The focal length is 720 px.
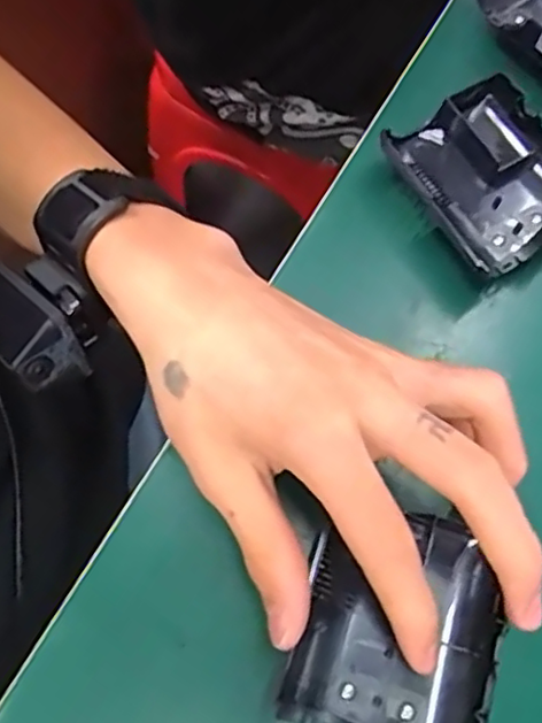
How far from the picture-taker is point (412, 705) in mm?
251

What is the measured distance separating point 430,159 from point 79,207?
158mm

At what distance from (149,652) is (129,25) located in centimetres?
70.5

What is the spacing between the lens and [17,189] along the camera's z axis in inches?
12.68

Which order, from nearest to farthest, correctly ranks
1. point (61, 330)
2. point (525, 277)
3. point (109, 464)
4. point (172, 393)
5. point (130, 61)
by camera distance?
point (172, 393) → point (61, 330) → point (525, 277) → point (109, 464) → point (130, 61)

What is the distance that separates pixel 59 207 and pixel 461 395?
0.18m

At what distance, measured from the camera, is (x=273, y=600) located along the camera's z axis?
0.780 ft

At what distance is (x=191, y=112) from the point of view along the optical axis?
2.372 ft

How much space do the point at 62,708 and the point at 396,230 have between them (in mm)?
233

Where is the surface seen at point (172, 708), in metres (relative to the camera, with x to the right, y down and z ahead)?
(-0.035, 0.125, 0.268)

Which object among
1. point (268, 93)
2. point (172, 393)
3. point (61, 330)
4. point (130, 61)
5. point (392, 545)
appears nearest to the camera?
point (392, 545)

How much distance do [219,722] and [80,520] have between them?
0.17 m

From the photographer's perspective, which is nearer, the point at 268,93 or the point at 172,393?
the point at 172,393

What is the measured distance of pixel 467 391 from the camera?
24.3 cm

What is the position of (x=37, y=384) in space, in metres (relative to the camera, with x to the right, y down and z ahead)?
(-0.091, 0.009, 0.285)

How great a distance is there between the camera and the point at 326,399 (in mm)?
231

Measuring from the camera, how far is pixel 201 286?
0.862ft

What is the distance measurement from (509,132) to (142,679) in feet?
0.88

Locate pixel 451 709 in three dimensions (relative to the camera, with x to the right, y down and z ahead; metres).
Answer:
(0.062, 0.118, 0.248)

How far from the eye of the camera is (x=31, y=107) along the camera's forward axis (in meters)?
0.33

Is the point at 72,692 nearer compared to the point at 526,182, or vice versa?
the point at 72,692

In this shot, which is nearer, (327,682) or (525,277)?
(327,682)

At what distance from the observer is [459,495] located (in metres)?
0.22
